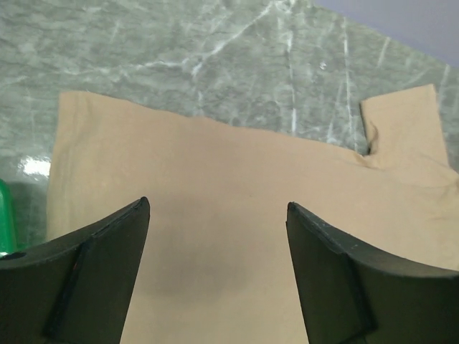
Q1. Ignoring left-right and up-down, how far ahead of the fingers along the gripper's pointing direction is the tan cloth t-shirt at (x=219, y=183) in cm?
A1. 12.1

